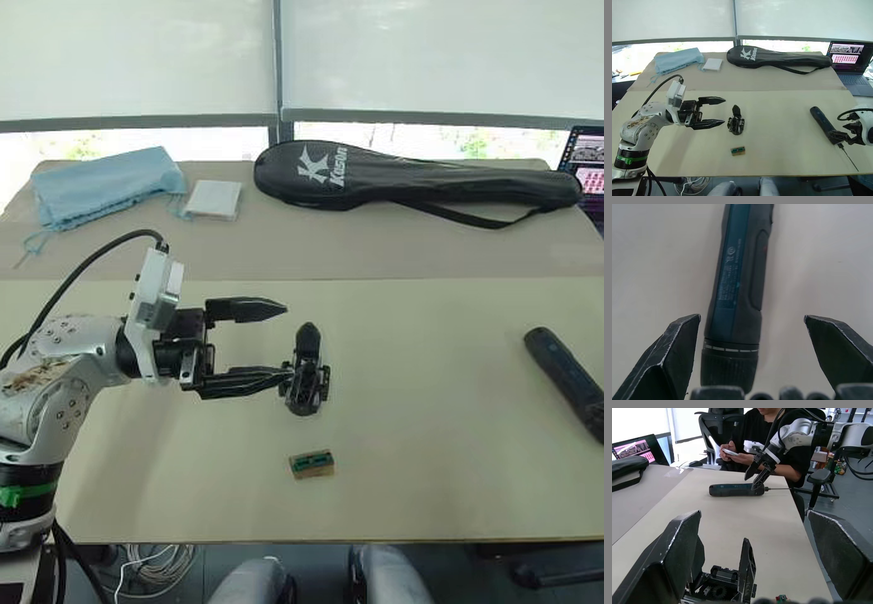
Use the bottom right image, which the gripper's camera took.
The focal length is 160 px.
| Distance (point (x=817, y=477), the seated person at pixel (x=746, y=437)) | 47.9 cm |
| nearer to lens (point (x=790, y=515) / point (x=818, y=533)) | Point (x=818, y=533) |
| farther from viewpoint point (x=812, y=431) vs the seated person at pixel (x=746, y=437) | The seated person at pixel (x=746, y=437) |
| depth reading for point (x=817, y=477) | 82.8 cm |
